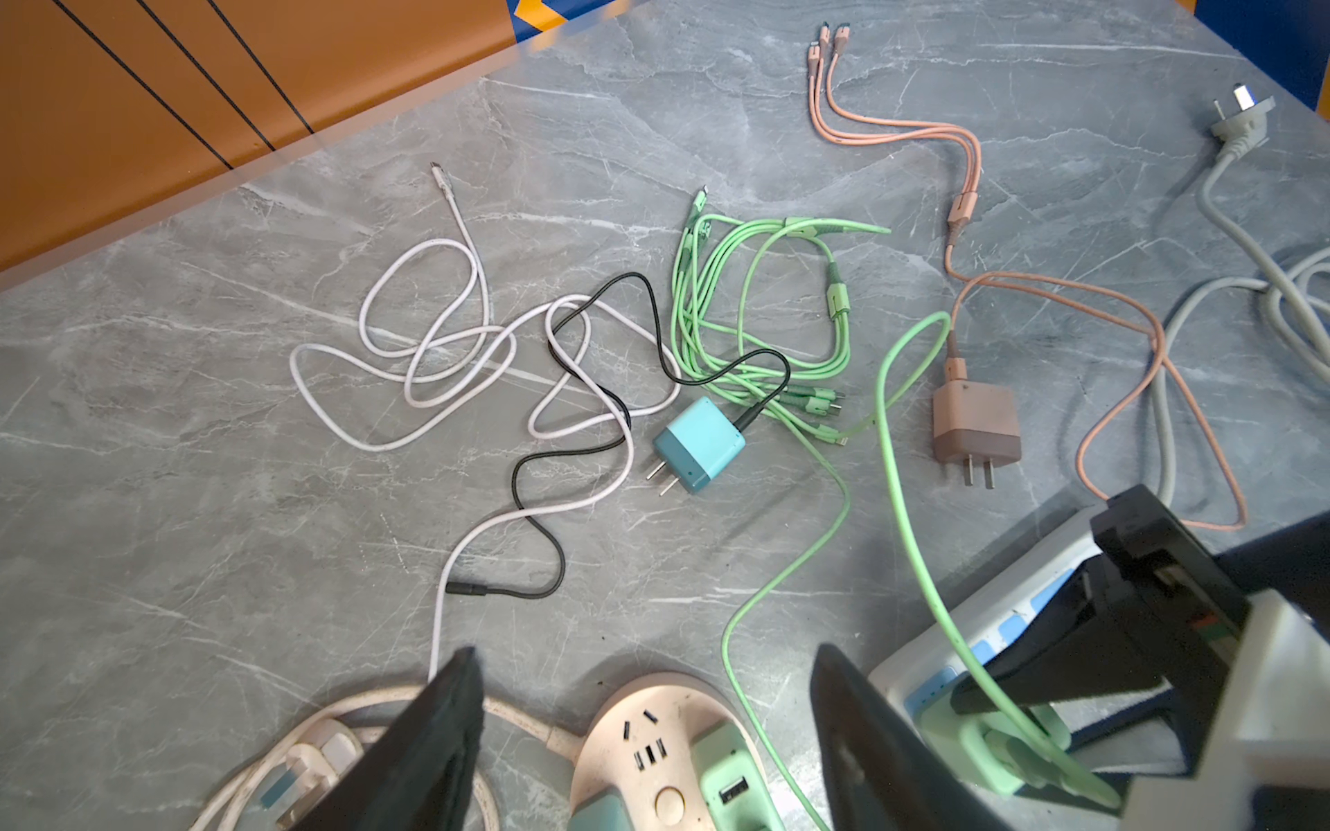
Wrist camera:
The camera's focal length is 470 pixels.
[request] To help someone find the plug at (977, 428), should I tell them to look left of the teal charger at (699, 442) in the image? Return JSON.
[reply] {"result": "no"}
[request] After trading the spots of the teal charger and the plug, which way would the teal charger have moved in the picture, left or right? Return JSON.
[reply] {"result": "right"}
